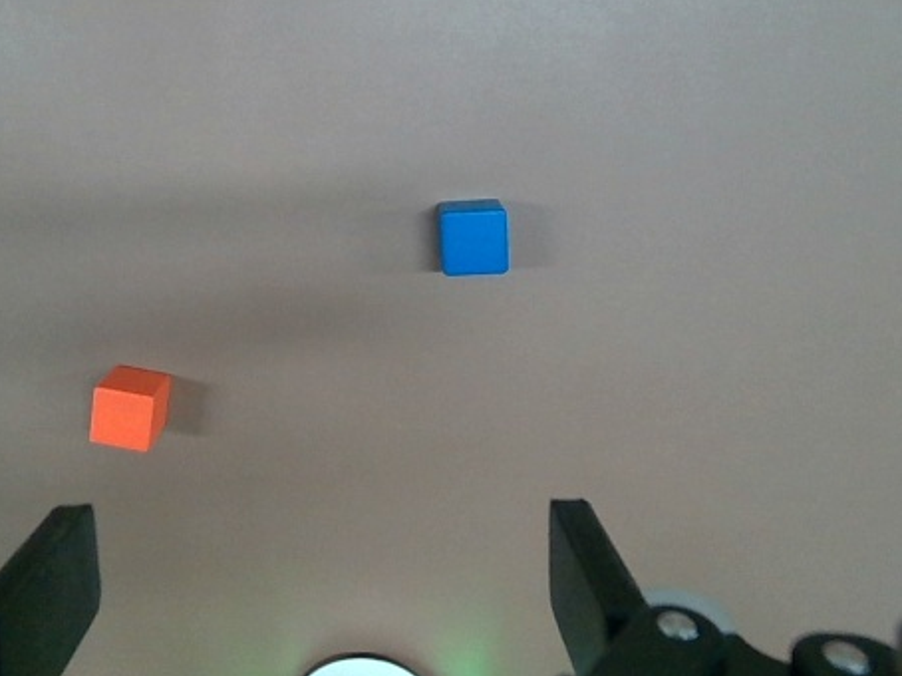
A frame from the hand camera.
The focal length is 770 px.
Prompt: Could you tell me whether the orange-red cube would fit into a gap 80mm wide? Reply YES or NO.
Response: YES.

Prompt: Could you tell me whether the blue block would fit into a gap 30mm wide? Reply YES or NO.
Response: NO.

Prompt: what is distance of the blue block to the camera
Response: Around 577mm.

Prompt: What's the camera depth reading for the orange-red cube?
Response: Around 619mm.

